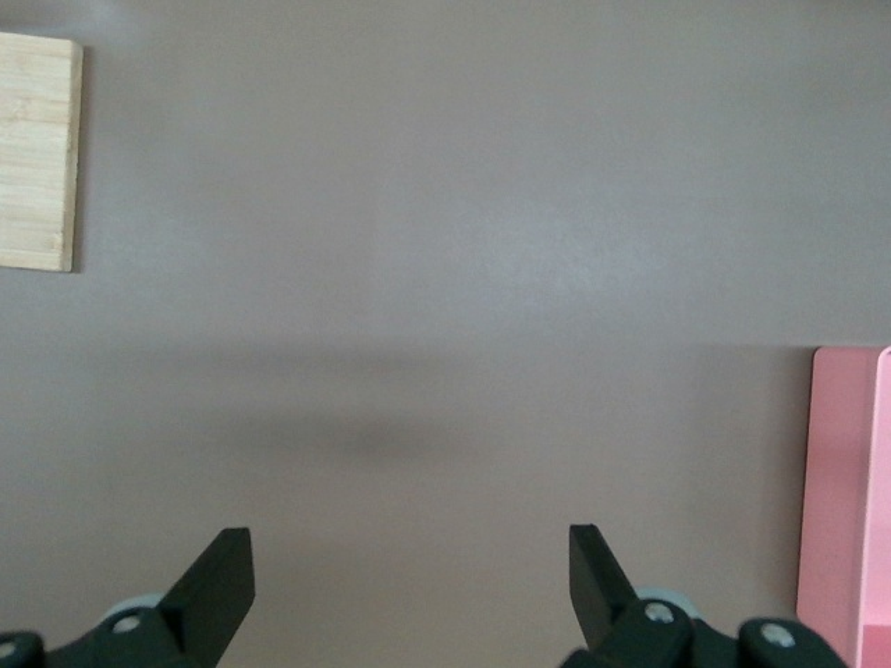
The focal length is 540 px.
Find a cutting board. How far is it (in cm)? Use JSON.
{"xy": [38, 66], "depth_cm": 55.5}
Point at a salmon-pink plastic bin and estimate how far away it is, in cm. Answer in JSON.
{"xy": [845, 529], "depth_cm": 50.0}
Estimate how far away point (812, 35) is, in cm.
54.0
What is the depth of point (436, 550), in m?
0.59
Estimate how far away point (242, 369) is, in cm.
58.1
